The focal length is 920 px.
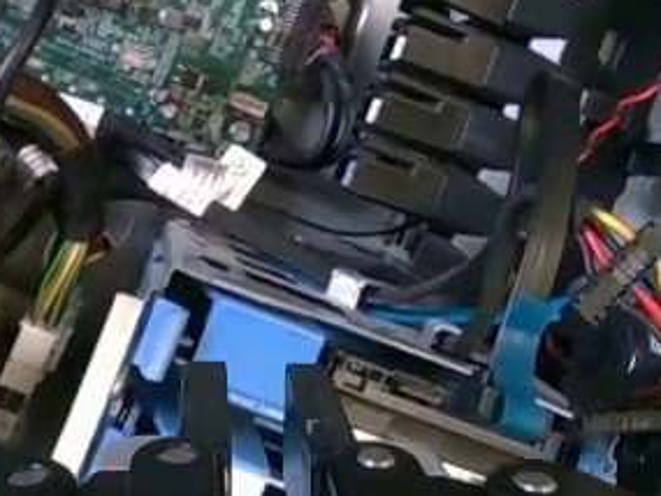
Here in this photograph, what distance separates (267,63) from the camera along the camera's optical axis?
339 millimetres

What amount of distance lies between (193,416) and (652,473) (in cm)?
13.8

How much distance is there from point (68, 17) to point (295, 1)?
0.09 metres

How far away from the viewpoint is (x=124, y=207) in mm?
289

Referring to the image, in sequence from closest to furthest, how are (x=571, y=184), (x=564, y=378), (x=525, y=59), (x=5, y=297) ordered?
(x=571, y=184), (x=564, y=378), (x=525, y=59), (x=5, y=297)

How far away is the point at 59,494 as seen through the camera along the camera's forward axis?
101mm

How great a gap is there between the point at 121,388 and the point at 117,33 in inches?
6.47

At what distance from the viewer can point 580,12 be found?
273mm

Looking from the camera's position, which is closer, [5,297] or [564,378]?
[564,378]

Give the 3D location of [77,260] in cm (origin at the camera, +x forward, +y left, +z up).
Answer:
(26.6, 7.5, -0.4)

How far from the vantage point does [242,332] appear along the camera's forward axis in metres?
0.21

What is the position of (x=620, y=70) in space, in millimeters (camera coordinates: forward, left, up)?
(276, -83, 52)

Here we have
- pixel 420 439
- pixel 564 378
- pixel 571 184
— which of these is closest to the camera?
pixel 571 184

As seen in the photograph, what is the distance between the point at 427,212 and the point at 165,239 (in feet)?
0.26

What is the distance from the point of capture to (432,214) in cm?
27.8

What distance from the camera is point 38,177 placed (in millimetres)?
328

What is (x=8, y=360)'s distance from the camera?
0.27 metres

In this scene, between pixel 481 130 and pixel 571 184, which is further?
pixel 481 130

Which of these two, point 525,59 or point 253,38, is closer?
point 525,59

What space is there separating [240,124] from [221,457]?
0.24 m

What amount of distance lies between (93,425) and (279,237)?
0.298 ft

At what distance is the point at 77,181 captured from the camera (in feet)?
0.87

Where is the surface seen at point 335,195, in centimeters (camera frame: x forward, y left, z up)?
(35.8, -0.1, 2.1)
